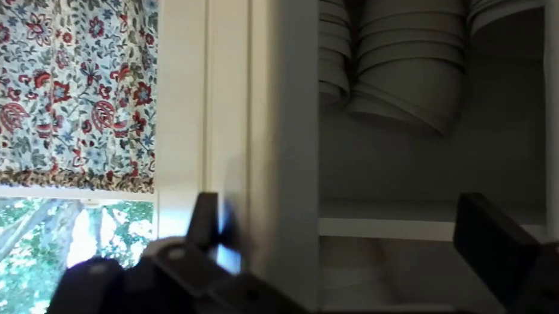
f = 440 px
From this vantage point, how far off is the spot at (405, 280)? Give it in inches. 24.2 in
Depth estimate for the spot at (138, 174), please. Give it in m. 0.791 m
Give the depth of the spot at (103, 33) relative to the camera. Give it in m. 0.828 m
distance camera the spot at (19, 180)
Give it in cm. 84.1 cm
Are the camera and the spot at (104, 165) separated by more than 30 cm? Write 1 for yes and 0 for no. 1
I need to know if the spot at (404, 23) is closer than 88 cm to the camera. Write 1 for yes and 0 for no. 1
